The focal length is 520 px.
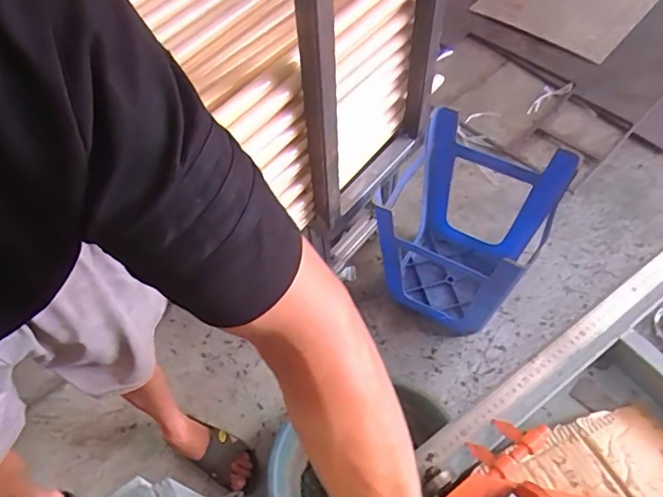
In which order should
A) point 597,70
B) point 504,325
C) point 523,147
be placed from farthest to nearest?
point 597,70
point 523,147
point 504,325

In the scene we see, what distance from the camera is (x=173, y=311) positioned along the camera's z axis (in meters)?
1.37

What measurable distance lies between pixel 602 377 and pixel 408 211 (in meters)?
0.85

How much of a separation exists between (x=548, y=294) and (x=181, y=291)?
49.66 inches

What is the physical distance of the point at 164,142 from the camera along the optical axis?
0.770 ft

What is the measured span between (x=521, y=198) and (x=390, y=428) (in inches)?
51.38

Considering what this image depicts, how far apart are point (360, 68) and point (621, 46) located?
1204 mm

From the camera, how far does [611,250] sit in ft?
4.61

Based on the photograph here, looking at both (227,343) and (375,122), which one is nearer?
(375,122)

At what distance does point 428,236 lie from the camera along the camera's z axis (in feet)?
4.80

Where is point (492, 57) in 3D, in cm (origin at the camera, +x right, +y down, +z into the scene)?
(55.5, -65.8, 179.0)

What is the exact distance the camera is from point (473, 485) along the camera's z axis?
20.05 inches

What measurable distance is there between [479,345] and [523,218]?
0.33 meters

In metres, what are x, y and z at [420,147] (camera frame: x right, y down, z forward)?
(0.206, -0.234, 1.204)

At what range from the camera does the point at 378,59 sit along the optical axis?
0.98 meters

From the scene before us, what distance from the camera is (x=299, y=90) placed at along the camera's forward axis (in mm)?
777

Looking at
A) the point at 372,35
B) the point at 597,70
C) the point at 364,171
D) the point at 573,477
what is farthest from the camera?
the point at 597,70

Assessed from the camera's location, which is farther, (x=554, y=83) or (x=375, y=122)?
(x=554, y=83)

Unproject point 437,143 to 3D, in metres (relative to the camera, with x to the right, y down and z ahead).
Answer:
(0.252, -0.250, 1.237)

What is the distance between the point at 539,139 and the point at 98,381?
4.465 ft

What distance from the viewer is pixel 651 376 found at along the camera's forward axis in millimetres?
638

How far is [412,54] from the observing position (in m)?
1.01

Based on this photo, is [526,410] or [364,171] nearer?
[526,410]
